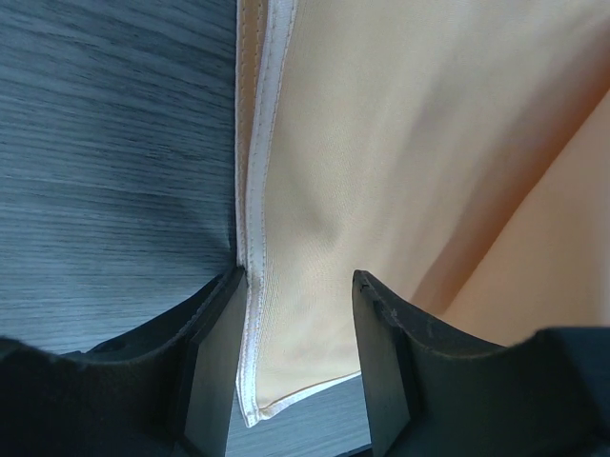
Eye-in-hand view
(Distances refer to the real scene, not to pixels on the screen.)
- Measure how far point column 304, row 29 and point column 292, row 38 are from each other.
- About 0.005m
- Measure how far point column 243, row 61 and point column 337, row 76 are from each other.
- About 0.032m
- Measure how far point column 245, row 230 and point column 281, row 362 are from each other.
- About 0.089m
- Which is at less depth: point column 243, row 61 or point column 281, row 362?
- Point column 243, row 61
